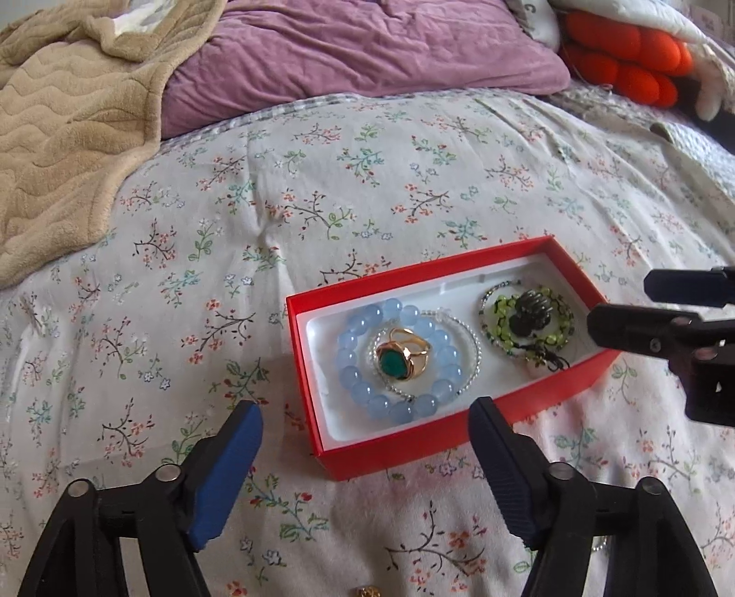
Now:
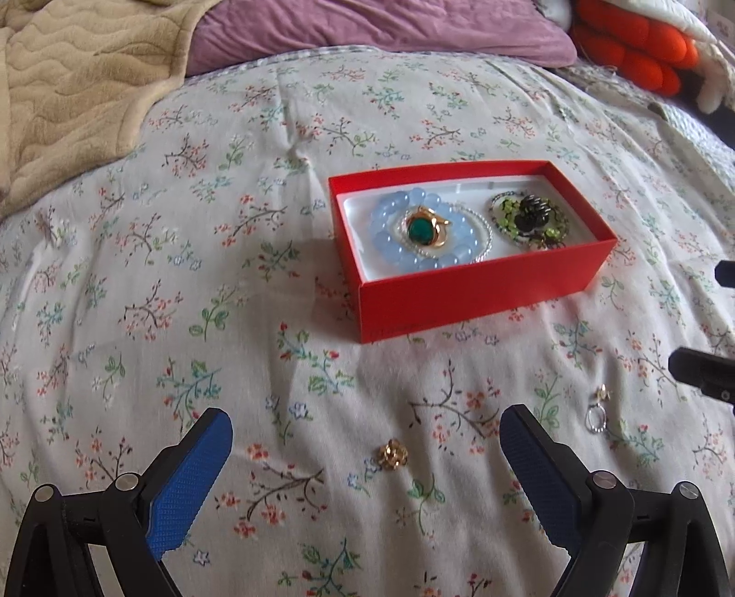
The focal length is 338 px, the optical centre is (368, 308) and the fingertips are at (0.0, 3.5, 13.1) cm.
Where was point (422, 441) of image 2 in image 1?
[399, 585]
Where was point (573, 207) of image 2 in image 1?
[578, 294]
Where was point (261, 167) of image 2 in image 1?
[229, 259]
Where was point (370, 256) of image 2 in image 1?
[336, 397]
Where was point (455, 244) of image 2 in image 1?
[435, 375]
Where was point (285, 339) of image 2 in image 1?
[254, 483]
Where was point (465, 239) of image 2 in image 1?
[447, 367]
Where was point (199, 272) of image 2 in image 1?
[168, 393]
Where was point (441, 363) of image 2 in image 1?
[421, 505]
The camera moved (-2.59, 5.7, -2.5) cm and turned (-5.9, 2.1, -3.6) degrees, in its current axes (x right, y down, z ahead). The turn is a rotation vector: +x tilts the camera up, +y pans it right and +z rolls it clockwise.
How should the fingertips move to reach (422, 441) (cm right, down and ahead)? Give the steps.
Same point in image 1: (399, 585)
Lens distortion: too large to triangulate
Depth by eye ≈ 16.9 cm
Right of the camera ≈ 2.9 cm
Down from the camera ≈ 7.1 cm
From the fingertips = (right, down, depth) - fingertips = (2.9, 7.1, 16.9) - (0.0, 3.5, 13.1) = (2.9, 3.6, 3.8) cm
Between the fingers? no
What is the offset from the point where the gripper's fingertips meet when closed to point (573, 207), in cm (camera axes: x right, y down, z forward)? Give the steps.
Same point in image 1: (578, 294)
Lens distortion: too large to triangulate
Depth by eye ≈ 21.4 cm
Right of the camera ≈ 15.6 cm
Down from the camera ≈ -7.7 cm
From the fingertips = (right, down, depth) - fingertips = (15.6, -7.7, 21.4) - (0.0, 3.5, 13.1) = (15.6, -11.2, 8.3) cm
Between the fingers? no
